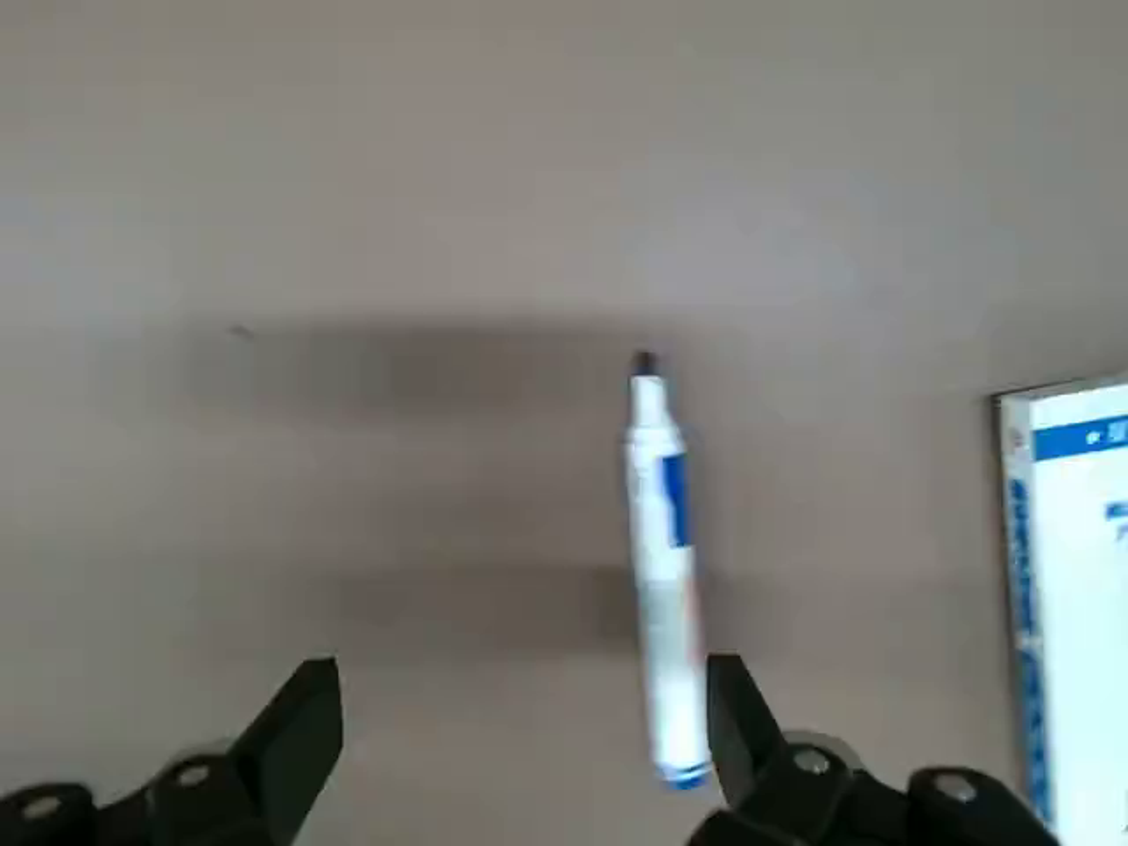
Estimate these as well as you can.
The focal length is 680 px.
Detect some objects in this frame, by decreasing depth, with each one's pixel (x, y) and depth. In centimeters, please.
white marker pen: [663, 556], 20.7 cm
white blue box: [1065, 446], 19.0 cm

